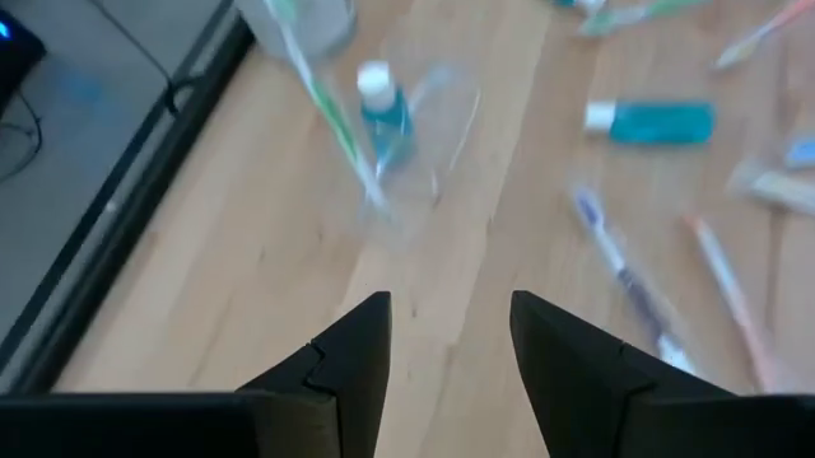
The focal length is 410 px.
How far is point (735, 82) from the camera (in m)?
0.330
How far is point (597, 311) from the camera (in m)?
0.283
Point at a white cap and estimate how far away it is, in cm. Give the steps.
Pixel: (375, 78)
Edge pixels: (368, 61), (384, 109)
Size in pixels = sqrt((384 - 368)^2 + (109 - 61)^2) = 51 px
True size ≈ 3.3 cm
Distance from the camera = focal length * true size / size in pixels = 410 * 3.3 / 51 = 26.5 cm
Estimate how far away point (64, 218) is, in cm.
152.9
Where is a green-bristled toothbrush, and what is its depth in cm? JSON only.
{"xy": [615, 18], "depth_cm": 36.5}
